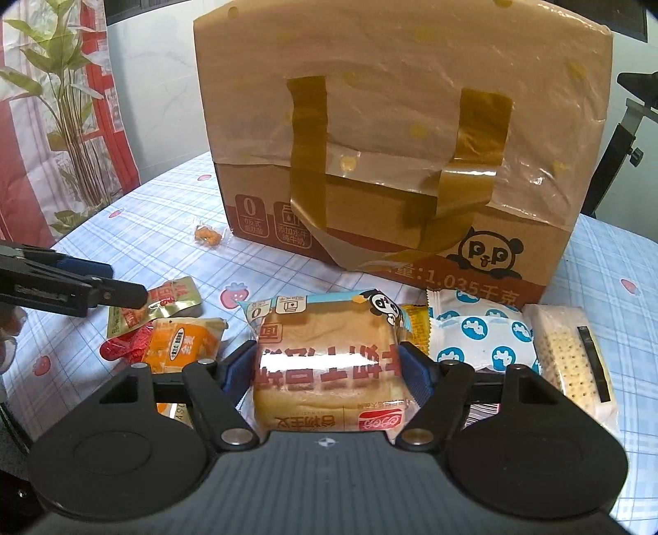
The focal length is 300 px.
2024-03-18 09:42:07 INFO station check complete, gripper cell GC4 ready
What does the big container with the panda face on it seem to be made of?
Cardboard
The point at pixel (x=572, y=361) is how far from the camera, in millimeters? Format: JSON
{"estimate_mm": 141}
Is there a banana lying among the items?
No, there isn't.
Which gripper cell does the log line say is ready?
GC4
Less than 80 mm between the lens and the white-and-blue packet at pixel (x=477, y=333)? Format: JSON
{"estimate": false}
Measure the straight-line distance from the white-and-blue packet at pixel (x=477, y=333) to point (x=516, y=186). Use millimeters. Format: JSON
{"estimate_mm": 90}
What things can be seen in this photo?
A carton, snack packets, a checked tablecloth, gripper parts
